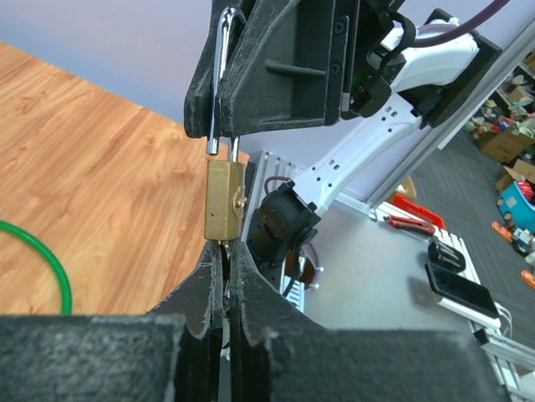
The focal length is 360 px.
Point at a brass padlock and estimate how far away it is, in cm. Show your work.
Location: (225, 172)
Endpoints: (224, 241), (228, 161)
Size in the image = √((228 - 224)² + (241 - 161)²) = 80 px
Real size ≈ 2.7 cm
Distance from the camera = focal length × real size / size in the image = 360 × 2.7 / 80 = 12.2 cm
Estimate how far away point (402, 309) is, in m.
0.677
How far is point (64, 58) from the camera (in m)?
0.802
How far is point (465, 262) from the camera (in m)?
0.820
